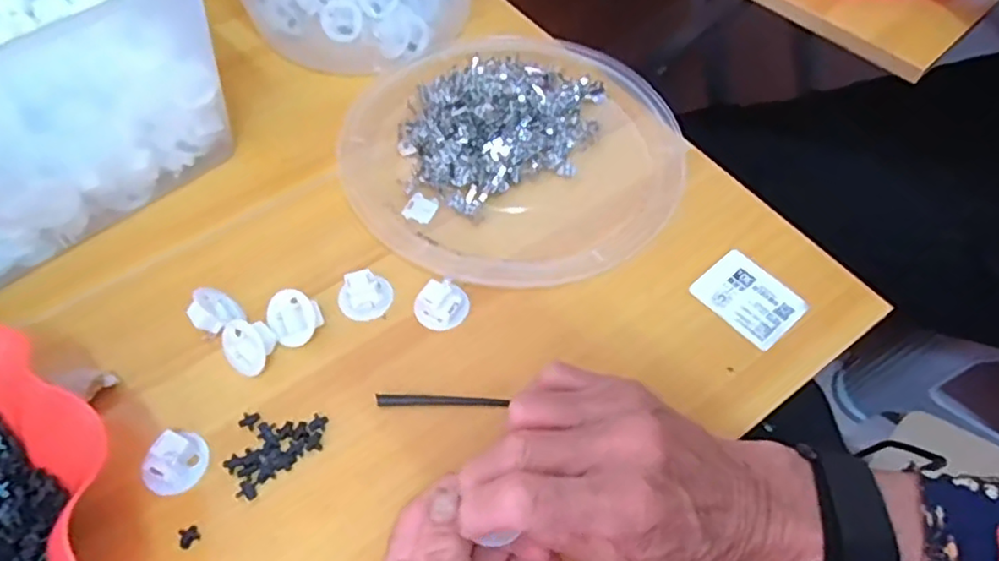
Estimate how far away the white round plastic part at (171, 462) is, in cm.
32.7
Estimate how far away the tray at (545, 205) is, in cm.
46.2
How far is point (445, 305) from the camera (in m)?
0.378
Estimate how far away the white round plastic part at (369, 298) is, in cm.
38.6
